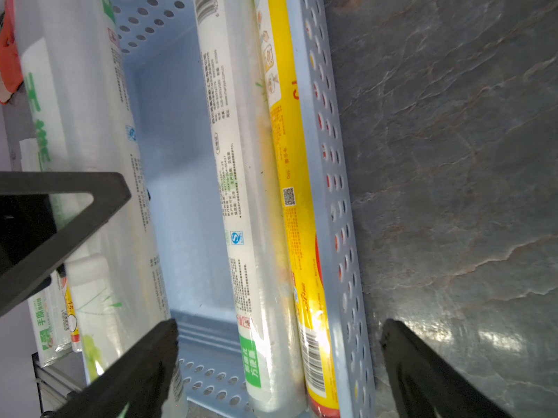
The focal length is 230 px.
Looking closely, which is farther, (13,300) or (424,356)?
(13,300)

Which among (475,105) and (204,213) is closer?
(475,105)

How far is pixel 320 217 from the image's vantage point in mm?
92

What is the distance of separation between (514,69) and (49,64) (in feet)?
0.777

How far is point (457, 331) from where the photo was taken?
5.65 inches

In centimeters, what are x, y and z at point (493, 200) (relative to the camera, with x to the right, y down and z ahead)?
(11.6, -0.4, 12.8)

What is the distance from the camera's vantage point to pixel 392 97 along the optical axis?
146 millimetres

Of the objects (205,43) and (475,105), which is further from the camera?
(205,43)

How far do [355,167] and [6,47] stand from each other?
0.699 metres

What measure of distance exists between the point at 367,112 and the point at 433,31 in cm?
5.1

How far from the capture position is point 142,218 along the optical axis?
0.135 metres

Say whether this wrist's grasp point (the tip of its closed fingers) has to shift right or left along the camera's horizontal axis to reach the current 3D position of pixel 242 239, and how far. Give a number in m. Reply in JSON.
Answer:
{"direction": "left", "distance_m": 0.024}

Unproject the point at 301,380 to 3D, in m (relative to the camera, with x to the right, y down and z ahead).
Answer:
(0.016, 0.111, 0.165)

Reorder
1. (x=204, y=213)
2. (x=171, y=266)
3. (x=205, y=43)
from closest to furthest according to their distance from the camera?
1. (x=205, y=43)
2. (x=204, y=213)
3. (x=171, y=266)

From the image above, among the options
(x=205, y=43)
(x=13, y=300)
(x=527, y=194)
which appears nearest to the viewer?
(x=13, y=300)

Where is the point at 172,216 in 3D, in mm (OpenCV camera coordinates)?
(-119, 7, 259)

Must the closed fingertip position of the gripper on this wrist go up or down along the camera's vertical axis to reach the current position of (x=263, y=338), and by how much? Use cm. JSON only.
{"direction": "down", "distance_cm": 3.1}

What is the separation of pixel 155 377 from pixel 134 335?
5.6 cm

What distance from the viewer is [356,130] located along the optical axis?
158 millimetres

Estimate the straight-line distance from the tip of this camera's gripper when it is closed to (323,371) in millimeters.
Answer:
70

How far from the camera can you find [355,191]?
0.163 m

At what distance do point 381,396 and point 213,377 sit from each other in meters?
0.141

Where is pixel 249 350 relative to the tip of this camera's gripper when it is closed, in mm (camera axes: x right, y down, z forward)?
(-20, 41, 64)

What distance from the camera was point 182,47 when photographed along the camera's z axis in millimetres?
225

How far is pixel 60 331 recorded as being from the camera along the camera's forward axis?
14.26 inches

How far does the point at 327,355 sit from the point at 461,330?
0.081 meters

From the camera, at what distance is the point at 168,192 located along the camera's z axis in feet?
0.846
